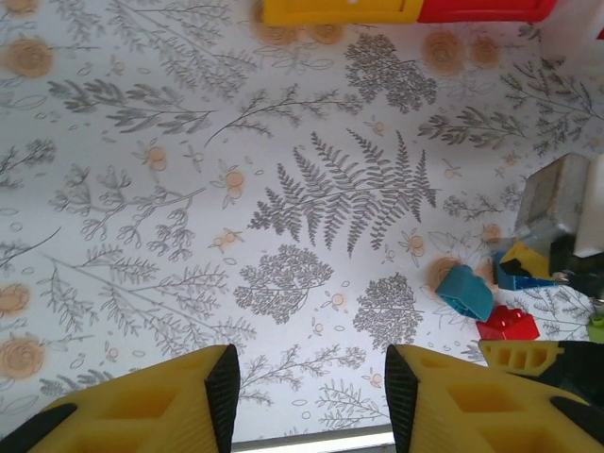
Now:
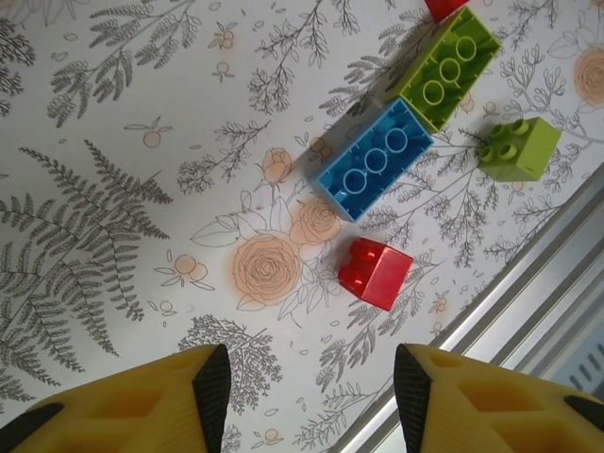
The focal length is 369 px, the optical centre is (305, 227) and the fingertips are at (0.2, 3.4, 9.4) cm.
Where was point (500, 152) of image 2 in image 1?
out of view
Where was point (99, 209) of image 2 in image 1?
[403, 187]
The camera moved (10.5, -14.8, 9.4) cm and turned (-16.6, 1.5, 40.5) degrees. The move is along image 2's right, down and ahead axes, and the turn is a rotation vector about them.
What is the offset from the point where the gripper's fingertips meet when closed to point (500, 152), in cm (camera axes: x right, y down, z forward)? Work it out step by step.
Match in image 1: out of view, so can't triangulate
Depth by eye ~ 21.5 cm
Right of the camera = (x - centre x) * depth / focal length = (500 - 305) * 21.5 / 369 = 11.4 cm
Down from the camera = (y - centre y) * depth / focal length = (152 - 227) * 21.5 / 369 = -4.4 cm
Offset = (right, down, depth) - fingertips = (11.4, -4.4, 21.5) - (0.2, 3.4, 9.4) = (11.2, -7.8, 12.1) cm
If I closed now, would that point be between the fingertips? no
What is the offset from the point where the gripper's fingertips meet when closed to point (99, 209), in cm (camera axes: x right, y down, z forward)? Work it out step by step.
Match in image 1: (403, 187)
Lens distortion: small
Without the rotation = (403, 187) rotated by (16.6, -1.5, -40.5) degrees = (310, 23)
Disparity in x = 310 - 99 = 211 px
Pixels from centre = 310 - 305 = 5 px
Depth = (focal length * move right - pixels from centre * move ahead) / disparity = (369 * 10.5 - 5 * 9.4) / 211 = (3874.5 - 47) / 211 = 3827.5 / 211 = 18.1 cm
Right of the camera = (x - centre x) * depth / focal length = (99 - 305) * 18.1 / 369 = -10.1 cm
Down from the camera = (y - centre y) * depth / focal length = (209 - 227) * 18.1 / 369 = -0.9 cm
Offset = (right, down, depth) - fingertips = (-10.1, -0.9, 18.1) - (0.2, 3.4, 9.4) = (-10.3, -4.3, 8.7) cm
If I closed now, would that point be between the fingertips? no
